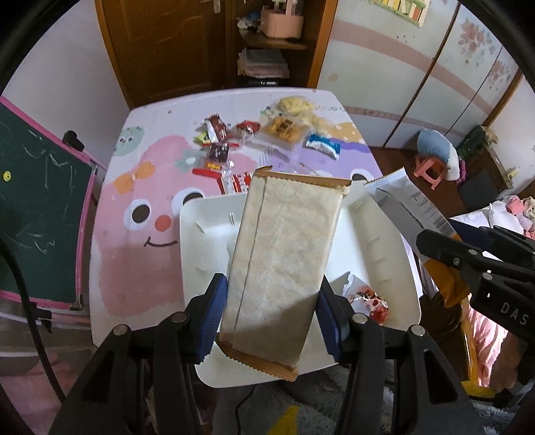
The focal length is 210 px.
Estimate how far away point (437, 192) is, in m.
1.30
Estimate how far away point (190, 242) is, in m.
0.28
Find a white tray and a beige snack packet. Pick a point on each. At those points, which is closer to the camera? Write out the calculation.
White tray: at (368, 247), depth ~ 33.9 cm
Beige snack packet: at (290, 213), depth ~ 10.7 cm
Comparison: 10.7 < 33.9
Closer to the camera: beige snack packet
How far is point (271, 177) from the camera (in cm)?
11.2
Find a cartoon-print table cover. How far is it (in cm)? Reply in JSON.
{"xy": [134, 266], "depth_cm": 30.7}
